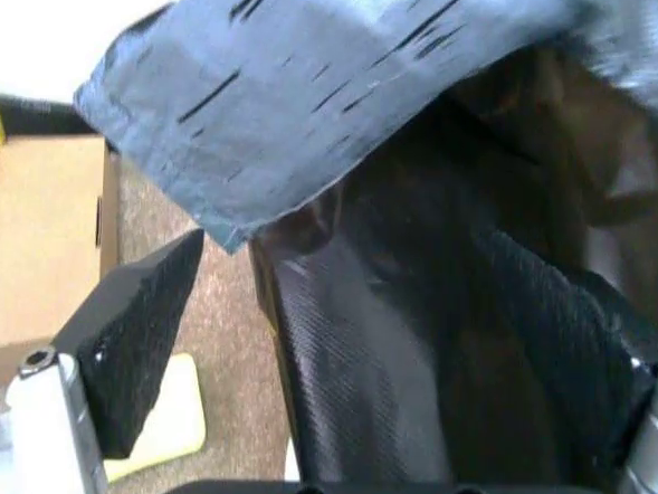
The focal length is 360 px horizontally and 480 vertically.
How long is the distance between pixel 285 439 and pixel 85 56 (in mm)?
382

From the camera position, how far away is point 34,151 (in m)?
0.37

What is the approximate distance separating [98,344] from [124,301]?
0.039ft

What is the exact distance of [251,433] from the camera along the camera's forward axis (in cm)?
36.2

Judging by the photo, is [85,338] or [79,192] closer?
[85,338]

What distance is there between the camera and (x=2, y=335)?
0.29 metres

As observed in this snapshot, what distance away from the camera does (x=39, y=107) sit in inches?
16.37

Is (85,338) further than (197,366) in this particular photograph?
No

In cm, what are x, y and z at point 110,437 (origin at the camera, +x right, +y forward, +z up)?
(-4.8, 7.8, -3.2)

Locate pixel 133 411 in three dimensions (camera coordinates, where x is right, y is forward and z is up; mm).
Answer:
(-47, 85, -30)

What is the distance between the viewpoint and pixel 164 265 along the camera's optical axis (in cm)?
10.0

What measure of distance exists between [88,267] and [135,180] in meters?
0.14

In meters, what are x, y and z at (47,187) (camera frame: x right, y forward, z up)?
(-0.290, 0.359, 0.046)

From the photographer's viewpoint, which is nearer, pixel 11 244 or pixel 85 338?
pixel 85 338

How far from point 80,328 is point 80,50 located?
0.42 m

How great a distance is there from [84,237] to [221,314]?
0.15 m

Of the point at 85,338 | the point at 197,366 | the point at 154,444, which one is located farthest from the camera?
the point at 197,366

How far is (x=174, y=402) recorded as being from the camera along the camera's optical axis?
1.102 ft

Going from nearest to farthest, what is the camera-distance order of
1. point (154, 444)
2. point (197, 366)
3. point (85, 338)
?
point (85, 338)
point (154, 444)
point (197, 366)

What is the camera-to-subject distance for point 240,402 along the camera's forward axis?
372mm

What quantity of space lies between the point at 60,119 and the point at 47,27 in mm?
89

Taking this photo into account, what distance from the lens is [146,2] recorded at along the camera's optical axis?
1.215 feet

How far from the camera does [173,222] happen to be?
0.45m
